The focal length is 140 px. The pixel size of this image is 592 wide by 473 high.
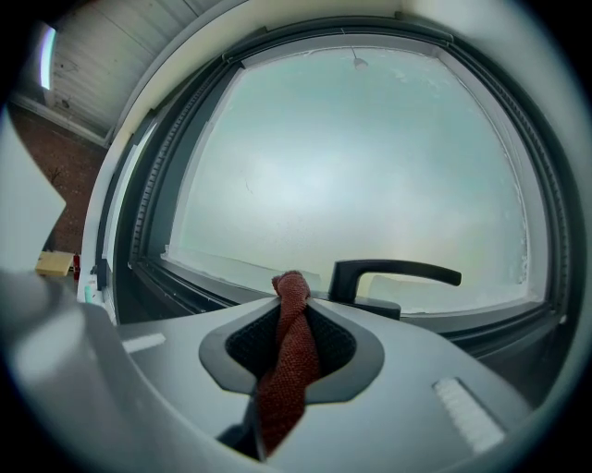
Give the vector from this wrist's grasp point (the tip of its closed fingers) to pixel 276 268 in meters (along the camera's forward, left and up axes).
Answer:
(0.076, 0.019, 0.004)

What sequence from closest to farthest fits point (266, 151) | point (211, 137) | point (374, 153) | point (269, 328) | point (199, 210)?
point (269, 328), point (374, 153), point (266, 151), point (199, 210), point (211, 137)

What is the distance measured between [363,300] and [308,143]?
228 mm

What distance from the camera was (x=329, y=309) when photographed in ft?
0.274

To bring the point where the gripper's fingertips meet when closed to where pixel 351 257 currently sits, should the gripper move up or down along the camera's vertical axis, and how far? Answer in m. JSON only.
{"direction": "up", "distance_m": 0.023}

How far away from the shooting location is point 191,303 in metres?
0.134

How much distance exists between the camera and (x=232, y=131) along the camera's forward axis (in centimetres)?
26.9

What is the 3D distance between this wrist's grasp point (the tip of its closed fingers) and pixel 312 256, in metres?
0.074

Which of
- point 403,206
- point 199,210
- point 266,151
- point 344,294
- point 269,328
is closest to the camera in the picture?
point 269,328

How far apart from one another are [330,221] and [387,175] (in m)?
0.100

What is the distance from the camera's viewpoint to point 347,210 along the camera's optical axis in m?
0.168

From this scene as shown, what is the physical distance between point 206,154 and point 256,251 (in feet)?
0.934

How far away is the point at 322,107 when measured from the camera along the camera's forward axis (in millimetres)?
208

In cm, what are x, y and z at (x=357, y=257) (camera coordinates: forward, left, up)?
(15.5, -7.2, -3.0)

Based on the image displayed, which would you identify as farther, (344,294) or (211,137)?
(211,137)

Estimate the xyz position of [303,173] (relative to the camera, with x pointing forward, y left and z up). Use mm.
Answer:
(194, -12, 85)

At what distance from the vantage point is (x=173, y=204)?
0.276m

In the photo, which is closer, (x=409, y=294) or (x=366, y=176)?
(x=409, y=294)

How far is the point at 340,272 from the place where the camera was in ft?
0.416

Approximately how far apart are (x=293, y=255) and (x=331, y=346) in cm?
12.0

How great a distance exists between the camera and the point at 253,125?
250mm

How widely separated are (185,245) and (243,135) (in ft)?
0.867

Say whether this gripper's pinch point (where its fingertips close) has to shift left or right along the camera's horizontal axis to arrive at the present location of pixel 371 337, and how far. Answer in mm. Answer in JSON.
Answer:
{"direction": "right", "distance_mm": 44}

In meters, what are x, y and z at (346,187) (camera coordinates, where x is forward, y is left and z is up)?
(0.173, -0.066, 0.059)

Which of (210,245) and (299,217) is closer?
(299,217)

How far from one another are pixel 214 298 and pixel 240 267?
0.066 metres

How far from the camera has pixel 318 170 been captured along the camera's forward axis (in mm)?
188
